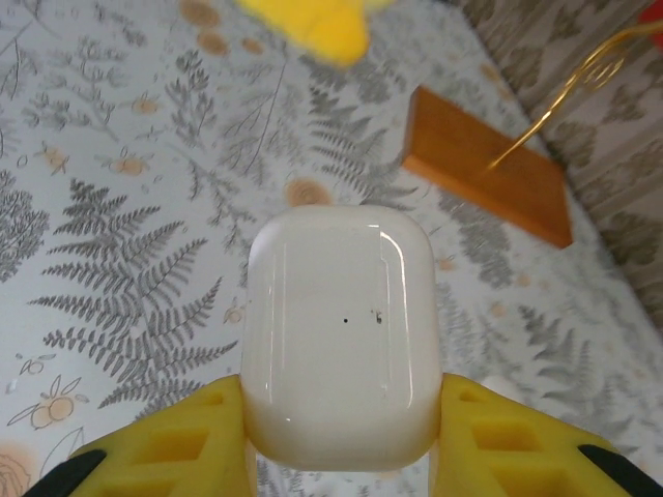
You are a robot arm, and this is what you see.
From the lens, the spot at pixel (535, 320) is about 14.8 inches away.
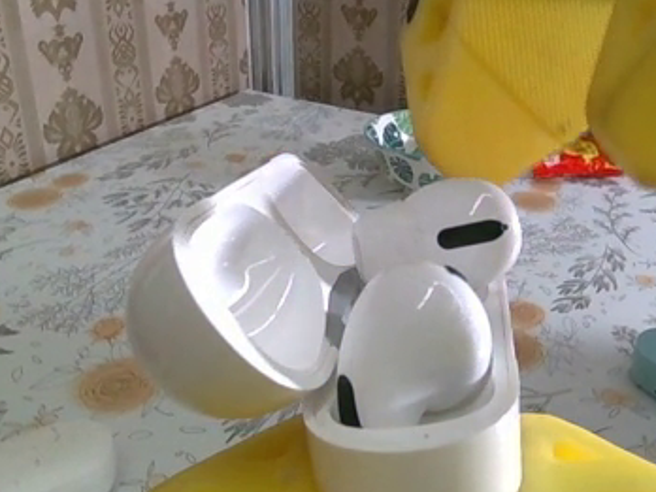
From the lens, the spot at pixel (445, 453) is about 2.5 inches away.
